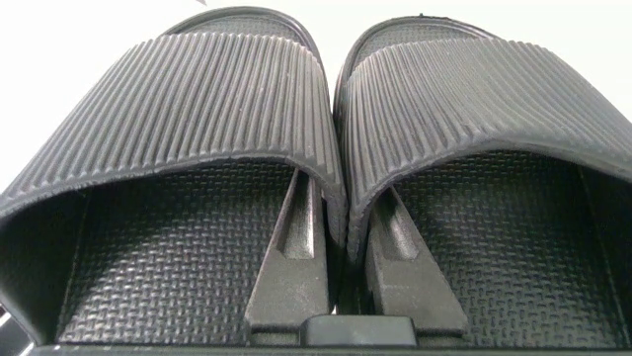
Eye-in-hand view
Along the camera's viewing axis, the surface at (182, 210) is 105 mm out.
From where the picture was taken, the surface at (270, 219) is about 106 mm away.
In this image, the depth of the surface at (427, 207) is roughly 106 mm.
